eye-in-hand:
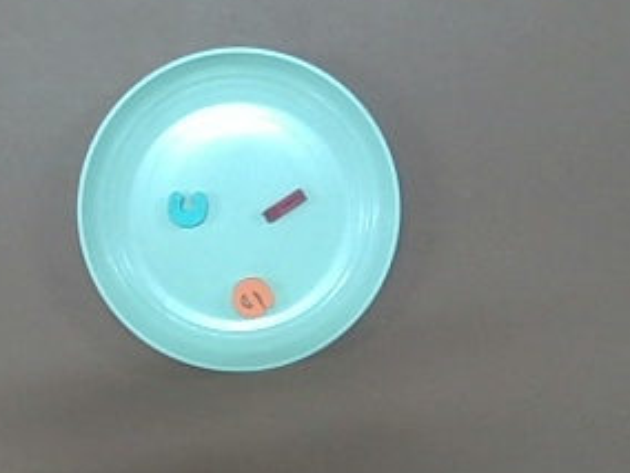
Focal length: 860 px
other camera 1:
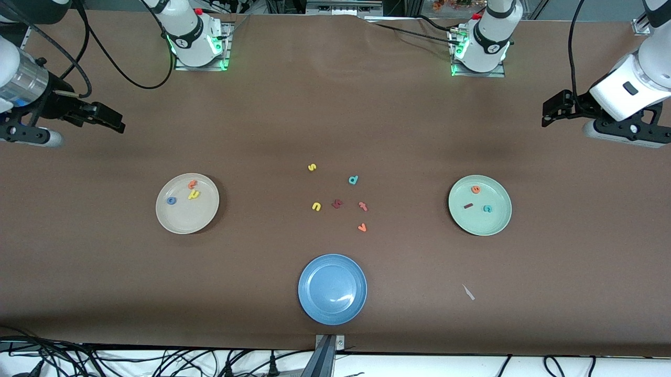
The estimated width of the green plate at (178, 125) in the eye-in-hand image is 20 centimeters.
